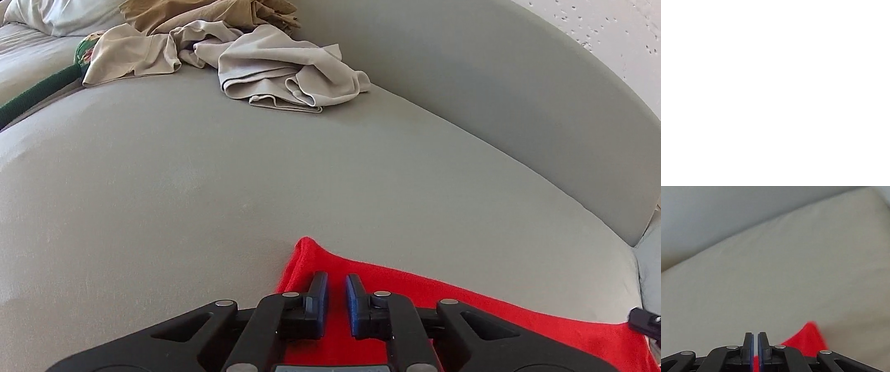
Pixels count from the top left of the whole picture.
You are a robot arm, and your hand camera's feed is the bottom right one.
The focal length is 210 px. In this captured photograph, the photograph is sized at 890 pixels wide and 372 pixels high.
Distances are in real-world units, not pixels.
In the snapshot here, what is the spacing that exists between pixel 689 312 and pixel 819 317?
0.607 ft

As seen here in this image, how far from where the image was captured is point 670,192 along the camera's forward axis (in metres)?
0.404

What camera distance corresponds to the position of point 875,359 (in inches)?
5.17

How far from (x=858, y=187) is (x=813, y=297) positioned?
239mm

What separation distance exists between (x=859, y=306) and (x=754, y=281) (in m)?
0.133

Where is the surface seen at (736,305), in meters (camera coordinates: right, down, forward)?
(-0.046, 0.030, 0.238)

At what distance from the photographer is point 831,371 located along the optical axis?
7.3 cm

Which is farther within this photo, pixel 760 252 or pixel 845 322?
pixel 760 252

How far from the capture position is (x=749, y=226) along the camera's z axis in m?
0.393

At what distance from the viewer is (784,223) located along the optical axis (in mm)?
323

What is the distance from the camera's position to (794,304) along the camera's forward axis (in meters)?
0.201

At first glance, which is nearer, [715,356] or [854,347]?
[715,356]

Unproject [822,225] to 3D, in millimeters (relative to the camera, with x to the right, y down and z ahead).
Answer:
(65, -73, 275)

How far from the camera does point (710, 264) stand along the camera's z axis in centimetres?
34.6

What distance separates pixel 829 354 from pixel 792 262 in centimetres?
16.9

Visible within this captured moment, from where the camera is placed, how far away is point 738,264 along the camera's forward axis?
0.984ft

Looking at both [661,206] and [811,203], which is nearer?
[811,203]
